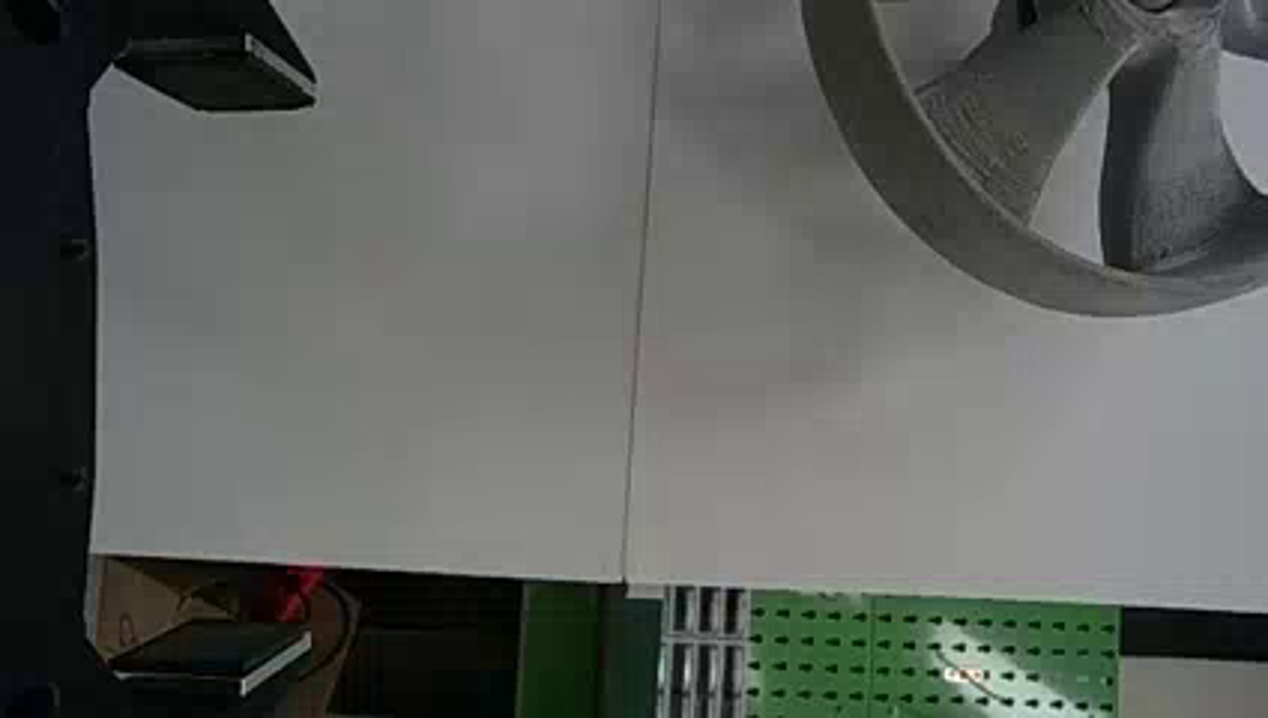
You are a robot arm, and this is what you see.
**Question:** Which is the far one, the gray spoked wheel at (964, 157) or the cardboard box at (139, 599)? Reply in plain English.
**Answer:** Between the gray spoked wheel at (964, 157) and the cardboard box at (139, 599), the object deeper in the scene is the cardboard box.

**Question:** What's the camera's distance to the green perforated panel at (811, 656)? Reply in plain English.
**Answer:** The depth at the green perforated panel at (811, 656) is 121.4 cm.

